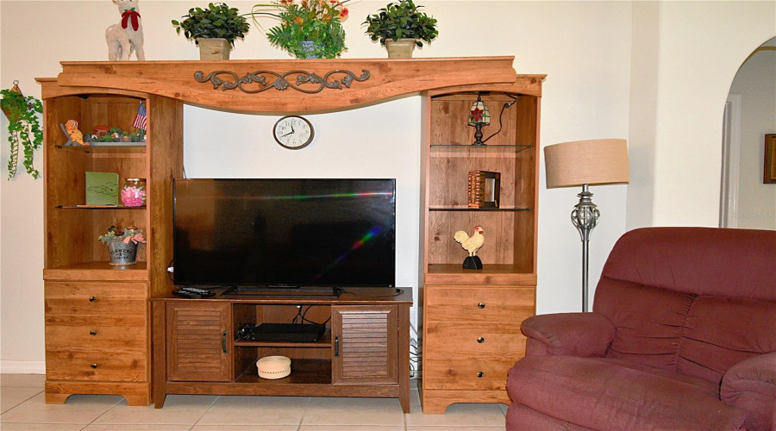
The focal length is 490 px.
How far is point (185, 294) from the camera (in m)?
2.733
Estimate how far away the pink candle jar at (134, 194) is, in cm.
290.2
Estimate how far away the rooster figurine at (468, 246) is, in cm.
284.6
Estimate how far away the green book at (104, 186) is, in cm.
297.1
